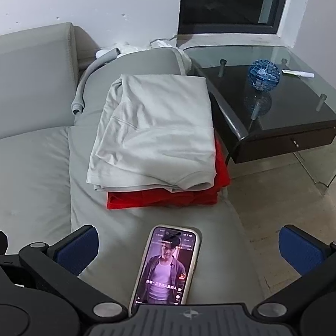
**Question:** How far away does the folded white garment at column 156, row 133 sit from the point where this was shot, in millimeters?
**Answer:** Roughly 503 millimeters

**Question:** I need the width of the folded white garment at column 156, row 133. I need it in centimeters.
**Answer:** Roughly 21.7 centimeters

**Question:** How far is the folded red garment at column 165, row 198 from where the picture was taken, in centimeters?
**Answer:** Roughly 47.2 centimeters

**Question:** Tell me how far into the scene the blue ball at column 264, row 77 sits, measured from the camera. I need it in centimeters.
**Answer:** Roughly 71.5 centimeters

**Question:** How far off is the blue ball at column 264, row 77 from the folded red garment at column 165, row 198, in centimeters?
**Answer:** Roughly 44.8 centimeters

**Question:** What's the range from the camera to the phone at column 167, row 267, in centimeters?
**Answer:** Roughly 40.4 centimeters

